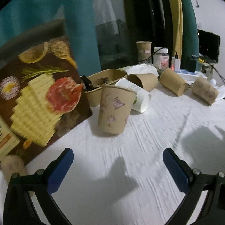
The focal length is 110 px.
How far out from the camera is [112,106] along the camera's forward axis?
0.188 meters

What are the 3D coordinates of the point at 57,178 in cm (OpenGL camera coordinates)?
(-4.9, -5.5, -6.9)

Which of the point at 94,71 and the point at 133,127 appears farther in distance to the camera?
the point at 94,71

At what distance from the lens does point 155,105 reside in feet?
0.912

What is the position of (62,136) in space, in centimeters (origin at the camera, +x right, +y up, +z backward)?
(-12.9, -5.9, -24.8)

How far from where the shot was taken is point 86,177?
16.4cm

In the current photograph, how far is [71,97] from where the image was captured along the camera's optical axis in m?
0.230

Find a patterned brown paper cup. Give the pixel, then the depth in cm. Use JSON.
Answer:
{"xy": [114, 108], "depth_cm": 18.8}

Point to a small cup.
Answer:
(11, 164)

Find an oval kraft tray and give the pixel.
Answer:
(105, 83)

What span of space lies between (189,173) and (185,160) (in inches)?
4.93

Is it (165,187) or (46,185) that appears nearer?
(46,185)

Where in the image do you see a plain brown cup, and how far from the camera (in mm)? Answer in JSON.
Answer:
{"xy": [143, 81], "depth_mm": 271}

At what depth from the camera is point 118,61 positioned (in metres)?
1.096

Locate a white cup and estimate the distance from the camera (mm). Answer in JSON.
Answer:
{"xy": [139, 98], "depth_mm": 233}

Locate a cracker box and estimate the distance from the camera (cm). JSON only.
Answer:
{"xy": [32, 96], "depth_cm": 16.4}

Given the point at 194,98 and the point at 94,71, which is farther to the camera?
the point at 94,71

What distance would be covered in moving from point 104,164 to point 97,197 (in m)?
0.065

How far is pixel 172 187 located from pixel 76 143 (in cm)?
21.5

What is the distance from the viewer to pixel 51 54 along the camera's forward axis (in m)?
0.158

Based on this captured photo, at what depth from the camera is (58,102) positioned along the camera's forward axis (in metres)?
0.212

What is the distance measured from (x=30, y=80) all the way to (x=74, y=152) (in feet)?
0.573

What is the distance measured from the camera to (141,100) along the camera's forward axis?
0.760 feet
